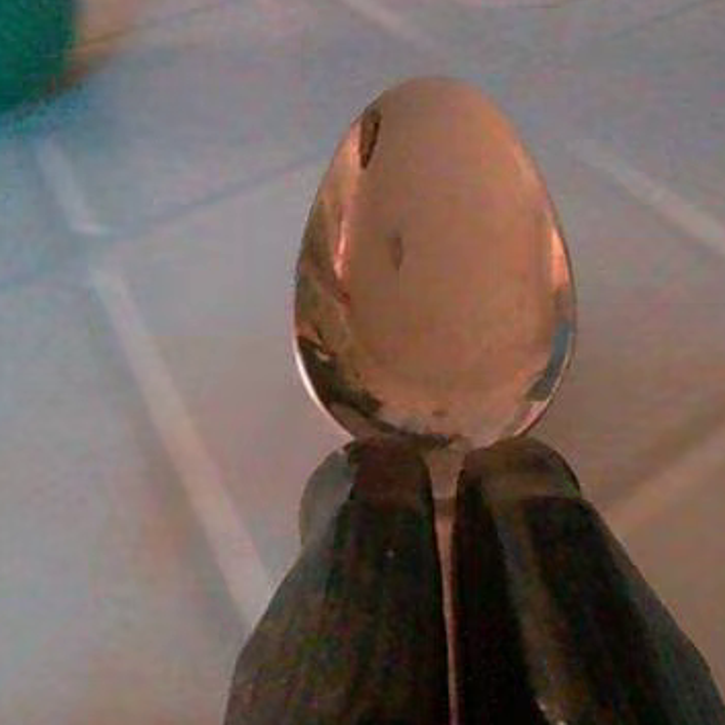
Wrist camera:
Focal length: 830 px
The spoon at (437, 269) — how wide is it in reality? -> 0.041 metres
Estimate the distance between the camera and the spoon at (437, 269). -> 0.118 metres
